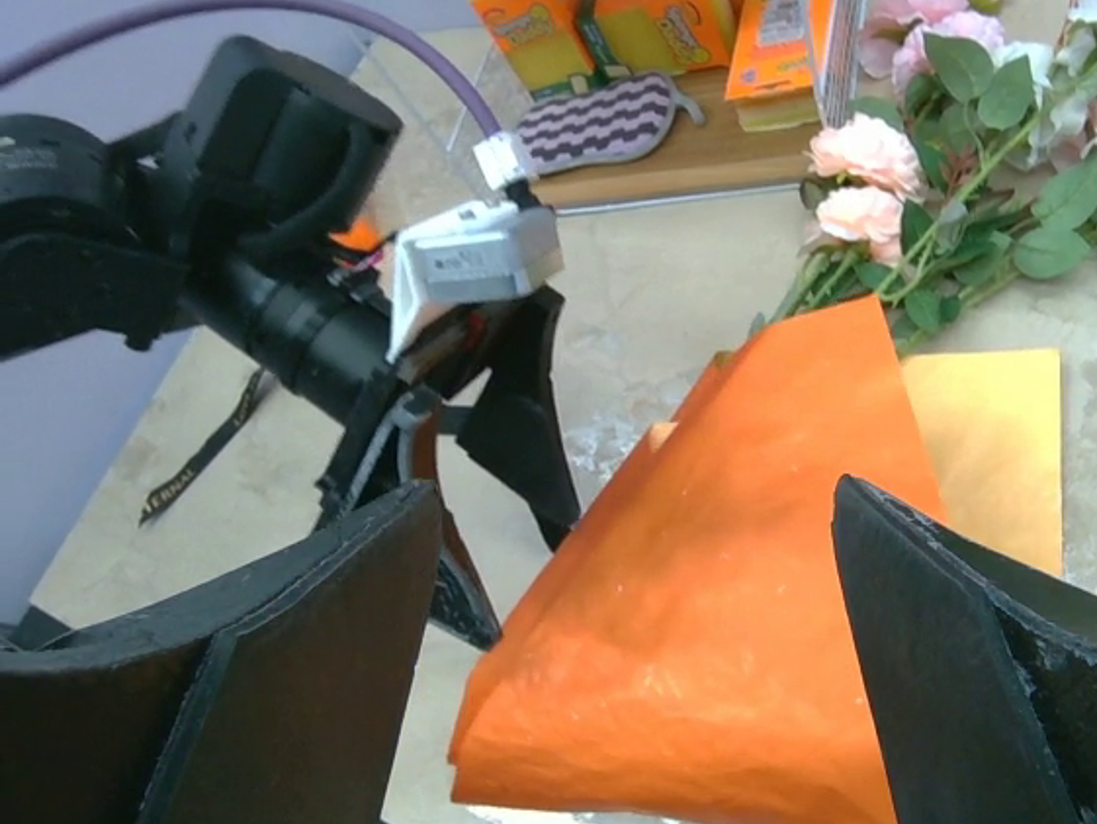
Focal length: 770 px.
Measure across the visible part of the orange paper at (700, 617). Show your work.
True size: about 23.4 cm
Endpoints: (670, 815), (741, 351)
Size in the image = sqrt((741 - 670)^2 + (815 - 351)^2) = 469 px
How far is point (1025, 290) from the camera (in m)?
0.463
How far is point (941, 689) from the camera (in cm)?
9.4
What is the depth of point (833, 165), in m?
0.472
